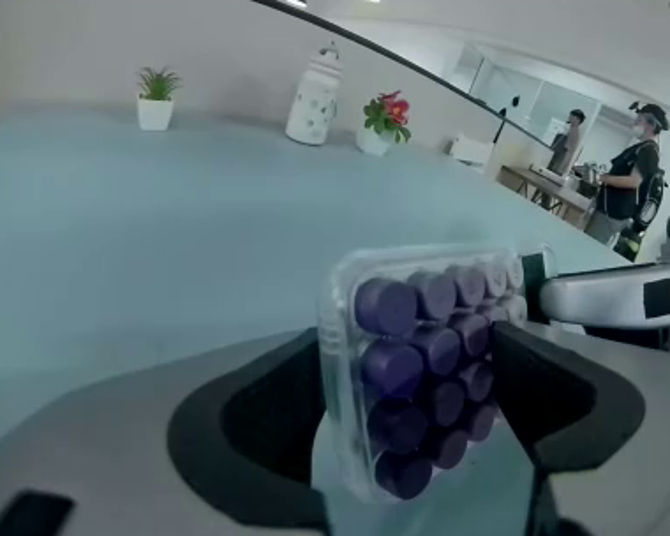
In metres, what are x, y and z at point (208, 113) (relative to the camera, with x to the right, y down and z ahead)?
(-0.259, -0.277, 0.457)

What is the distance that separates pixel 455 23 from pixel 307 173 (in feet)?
15.321

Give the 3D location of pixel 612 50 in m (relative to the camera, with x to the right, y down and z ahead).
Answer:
(3.157, -2.400, 1.286)

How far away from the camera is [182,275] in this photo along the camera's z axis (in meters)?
0.196

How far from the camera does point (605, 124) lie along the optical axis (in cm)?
231.6

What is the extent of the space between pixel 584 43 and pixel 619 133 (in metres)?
1.688

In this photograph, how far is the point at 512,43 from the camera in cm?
222.0

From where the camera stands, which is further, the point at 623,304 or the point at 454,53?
the point at 454,53

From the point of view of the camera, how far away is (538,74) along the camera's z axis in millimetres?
2825

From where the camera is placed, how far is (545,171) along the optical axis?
5.573ft

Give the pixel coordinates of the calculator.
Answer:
(416, 365)

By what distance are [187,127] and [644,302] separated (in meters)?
0.550

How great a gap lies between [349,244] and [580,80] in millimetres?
4645

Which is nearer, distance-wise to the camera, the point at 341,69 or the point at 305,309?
the point at 305,309

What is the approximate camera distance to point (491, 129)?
1038mm

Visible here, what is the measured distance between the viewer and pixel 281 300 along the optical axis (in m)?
0.205

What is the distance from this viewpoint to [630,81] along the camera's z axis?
1.297 metres
